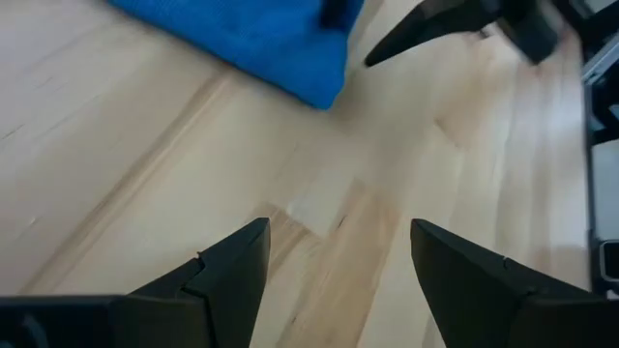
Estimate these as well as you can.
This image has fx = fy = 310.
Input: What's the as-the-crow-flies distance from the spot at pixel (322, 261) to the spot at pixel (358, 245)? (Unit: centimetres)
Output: ~2.7 cm
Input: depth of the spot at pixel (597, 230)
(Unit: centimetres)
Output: ~33.9 cm
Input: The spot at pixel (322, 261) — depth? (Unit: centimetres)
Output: ~17.1 cm
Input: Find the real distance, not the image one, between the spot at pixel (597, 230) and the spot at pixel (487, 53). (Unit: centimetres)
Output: ~22.8 cm
